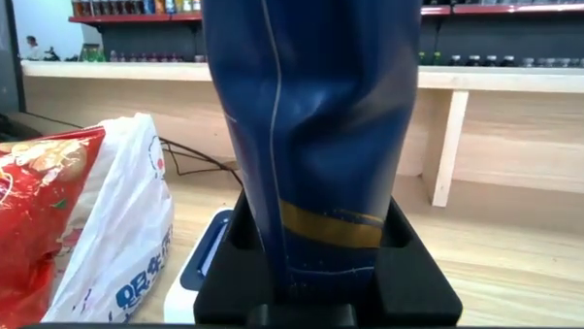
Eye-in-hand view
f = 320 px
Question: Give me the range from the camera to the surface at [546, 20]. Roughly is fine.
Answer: Around 68 inches

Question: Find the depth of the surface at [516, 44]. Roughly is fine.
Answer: Around 71 inches

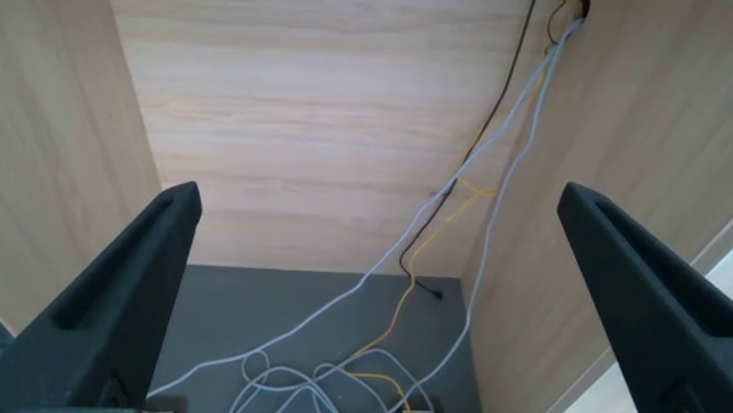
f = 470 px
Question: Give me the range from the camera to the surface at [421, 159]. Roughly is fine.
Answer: Around 41 inches

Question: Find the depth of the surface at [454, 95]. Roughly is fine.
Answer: Around 36 inches

